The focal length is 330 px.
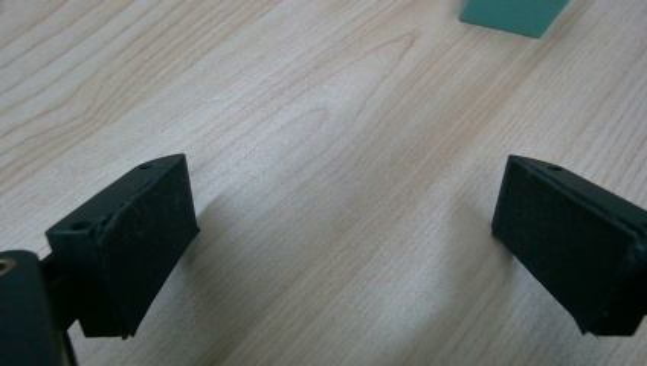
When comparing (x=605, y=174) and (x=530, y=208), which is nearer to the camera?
(x=530, y=208)

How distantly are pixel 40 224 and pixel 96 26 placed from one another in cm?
7.8

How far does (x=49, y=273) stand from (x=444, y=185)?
0.317 ft

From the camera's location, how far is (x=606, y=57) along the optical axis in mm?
123

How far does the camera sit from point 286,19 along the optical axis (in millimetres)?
129

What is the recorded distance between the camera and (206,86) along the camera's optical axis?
0.116 metres

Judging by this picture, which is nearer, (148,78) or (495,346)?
(495,346)

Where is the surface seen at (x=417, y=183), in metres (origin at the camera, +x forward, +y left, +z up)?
(0.103, -0.029, 0.000)

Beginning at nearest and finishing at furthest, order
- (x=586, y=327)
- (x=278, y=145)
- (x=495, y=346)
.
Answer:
(x=586, y=327)
(x=495, y=346)
(x=278, y=145)

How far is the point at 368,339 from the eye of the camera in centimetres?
8.7

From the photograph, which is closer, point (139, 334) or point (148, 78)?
point (139, 334)

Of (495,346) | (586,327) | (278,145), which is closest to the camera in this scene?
(586,327)

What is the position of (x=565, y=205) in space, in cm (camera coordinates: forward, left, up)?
(6.4, -4.7, -0.4)

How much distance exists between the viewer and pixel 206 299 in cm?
9.0

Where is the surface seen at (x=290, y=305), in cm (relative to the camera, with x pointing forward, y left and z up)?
(8.9, 0.9, -3.3)

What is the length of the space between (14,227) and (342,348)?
0.331 feet

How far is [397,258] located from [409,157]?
33 mm

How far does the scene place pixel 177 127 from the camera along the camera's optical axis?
0.360ft

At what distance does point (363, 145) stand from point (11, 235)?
108 mm

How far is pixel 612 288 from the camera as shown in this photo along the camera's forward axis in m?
0.056

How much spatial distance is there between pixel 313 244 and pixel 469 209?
4.8 centimetres

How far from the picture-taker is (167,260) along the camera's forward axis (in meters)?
0.067

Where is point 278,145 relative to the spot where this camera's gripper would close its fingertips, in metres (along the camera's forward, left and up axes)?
(0.000, 0.019, 0.008)

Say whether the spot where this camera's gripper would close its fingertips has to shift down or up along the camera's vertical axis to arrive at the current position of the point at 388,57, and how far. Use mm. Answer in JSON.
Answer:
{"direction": "up", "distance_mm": 42}

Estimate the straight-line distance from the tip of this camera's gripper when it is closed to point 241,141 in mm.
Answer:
33

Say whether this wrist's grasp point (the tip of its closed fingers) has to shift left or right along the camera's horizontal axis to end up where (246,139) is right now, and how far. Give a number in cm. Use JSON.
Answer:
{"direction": "left", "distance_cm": 3.0}

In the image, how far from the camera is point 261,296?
0.090m
